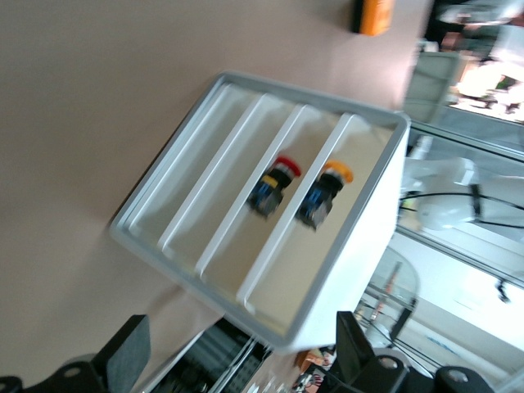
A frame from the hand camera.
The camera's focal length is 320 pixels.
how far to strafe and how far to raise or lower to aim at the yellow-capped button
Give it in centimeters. right by 7.5, up by 5.4
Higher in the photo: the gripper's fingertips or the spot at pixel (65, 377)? the gripper's fingertips
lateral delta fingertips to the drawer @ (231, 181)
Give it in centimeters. left by 3.4
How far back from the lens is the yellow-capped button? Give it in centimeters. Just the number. 35.2
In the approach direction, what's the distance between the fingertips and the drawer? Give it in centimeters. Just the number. 26.2
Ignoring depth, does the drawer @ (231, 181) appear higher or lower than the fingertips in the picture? higher
